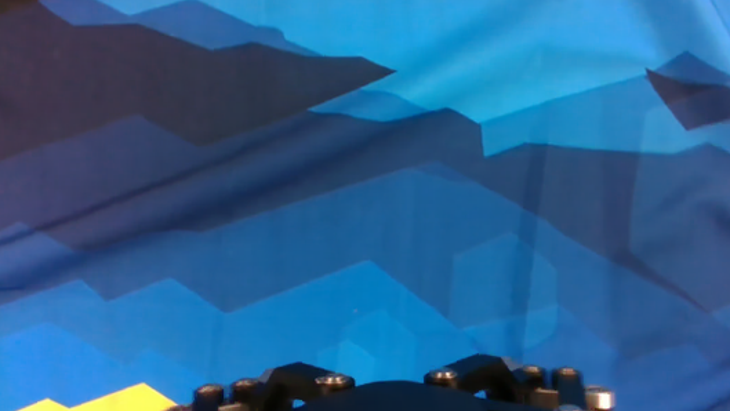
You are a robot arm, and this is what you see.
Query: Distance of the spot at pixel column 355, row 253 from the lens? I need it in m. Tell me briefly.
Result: Roughly 0.448 m.
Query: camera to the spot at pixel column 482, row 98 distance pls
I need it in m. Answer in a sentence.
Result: It's roughly 0.440 m from the lens.
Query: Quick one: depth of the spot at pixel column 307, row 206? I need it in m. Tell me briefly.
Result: Roughly 0.448 m from the viewpoint.
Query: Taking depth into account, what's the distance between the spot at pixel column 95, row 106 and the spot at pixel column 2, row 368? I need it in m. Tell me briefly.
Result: Best guess: 0.198 m.
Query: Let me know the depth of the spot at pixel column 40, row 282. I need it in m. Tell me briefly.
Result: 0.455 m.
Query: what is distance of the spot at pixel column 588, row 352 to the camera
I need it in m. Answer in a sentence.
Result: It's 0.441 m away.
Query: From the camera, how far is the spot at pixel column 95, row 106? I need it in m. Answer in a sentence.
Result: Its depth is about 0.451 m.
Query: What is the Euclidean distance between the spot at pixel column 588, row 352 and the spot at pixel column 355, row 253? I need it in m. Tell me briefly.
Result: roughly 0.182 m
